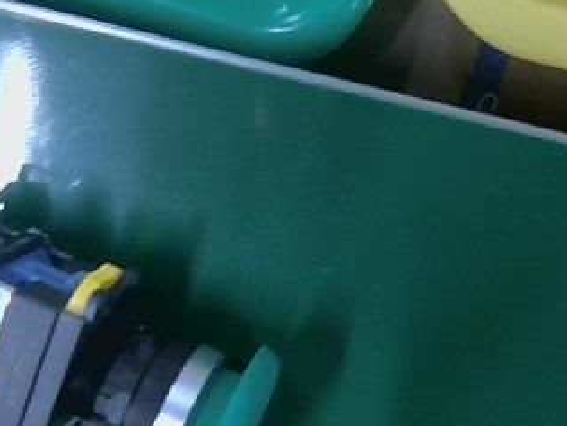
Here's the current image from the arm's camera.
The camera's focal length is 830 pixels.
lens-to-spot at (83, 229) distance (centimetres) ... 19.1
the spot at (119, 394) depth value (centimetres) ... 16.6
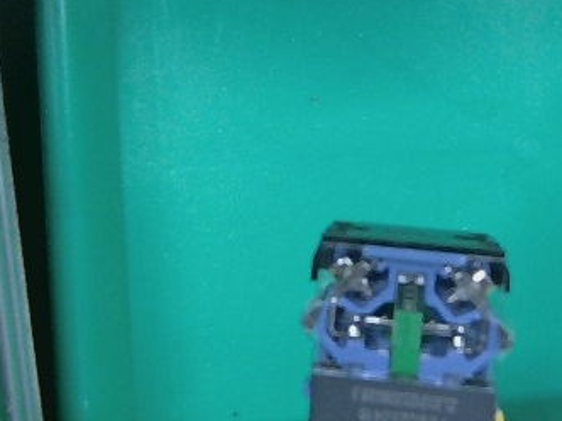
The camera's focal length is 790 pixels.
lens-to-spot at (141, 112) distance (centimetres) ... 28.7
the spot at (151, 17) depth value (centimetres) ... 28.7
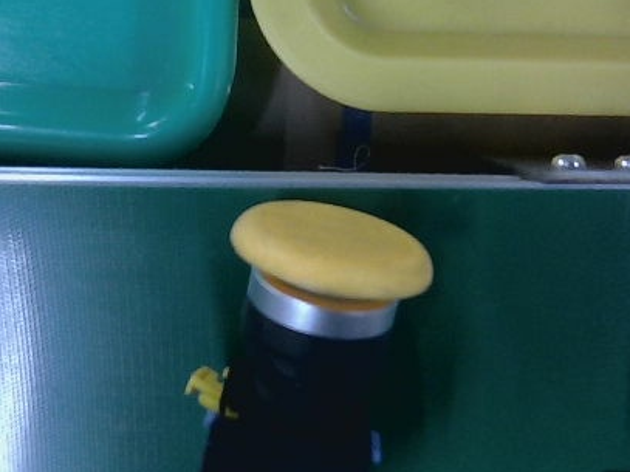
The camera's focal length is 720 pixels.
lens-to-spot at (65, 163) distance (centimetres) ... 20.3
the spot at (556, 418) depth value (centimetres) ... 16.6
